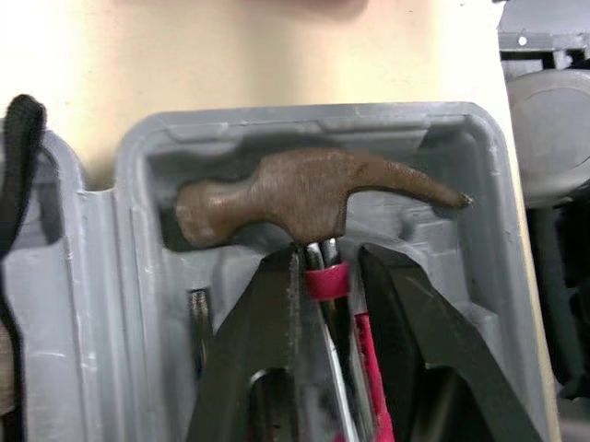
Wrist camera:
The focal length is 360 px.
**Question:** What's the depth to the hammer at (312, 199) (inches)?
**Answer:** About 3.7 inches from the camera.

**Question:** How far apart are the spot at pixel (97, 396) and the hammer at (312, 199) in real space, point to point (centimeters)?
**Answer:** The distance is about 7.3 centimeters.

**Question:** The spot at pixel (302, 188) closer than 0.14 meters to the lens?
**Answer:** Yes

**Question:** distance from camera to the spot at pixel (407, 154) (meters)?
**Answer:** 0.118 meters or so.

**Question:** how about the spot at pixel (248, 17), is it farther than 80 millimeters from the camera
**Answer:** Yes

